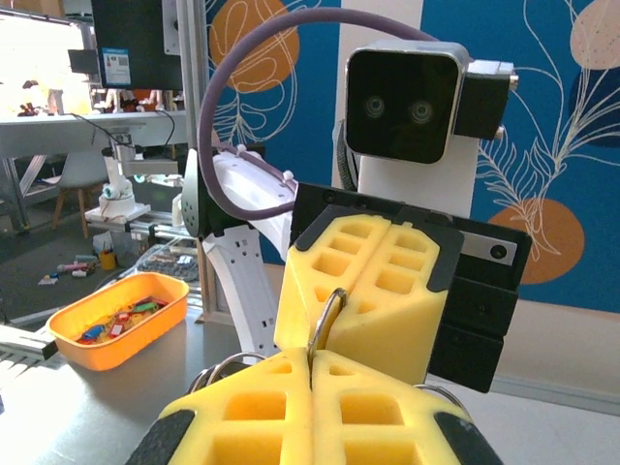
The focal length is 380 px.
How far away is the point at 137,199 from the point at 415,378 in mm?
1423

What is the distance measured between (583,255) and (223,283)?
587 mm

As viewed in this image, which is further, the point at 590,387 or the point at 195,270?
the point at 195,270

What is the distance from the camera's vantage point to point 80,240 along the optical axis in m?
3.037

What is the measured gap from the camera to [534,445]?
1.810ft

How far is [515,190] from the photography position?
61.9 cm

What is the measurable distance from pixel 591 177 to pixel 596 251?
127 millimetres

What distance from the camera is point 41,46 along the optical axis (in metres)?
3.483

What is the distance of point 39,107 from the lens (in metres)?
3.562

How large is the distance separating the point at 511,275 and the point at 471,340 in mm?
31

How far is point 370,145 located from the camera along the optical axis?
0.510ft

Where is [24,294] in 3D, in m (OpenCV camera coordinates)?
(-1.725, 0.381, 2.293)

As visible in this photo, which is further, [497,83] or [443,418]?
[497,83]

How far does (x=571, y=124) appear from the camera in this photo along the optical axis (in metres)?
0.568

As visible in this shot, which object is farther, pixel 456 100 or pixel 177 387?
pixel 177 387

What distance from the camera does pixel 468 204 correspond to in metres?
0.162

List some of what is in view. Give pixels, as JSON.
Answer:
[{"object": "ring", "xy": [325, 316]}]

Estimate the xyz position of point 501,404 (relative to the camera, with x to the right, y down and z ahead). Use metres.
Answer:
(0.318, 0.283, 0.620)
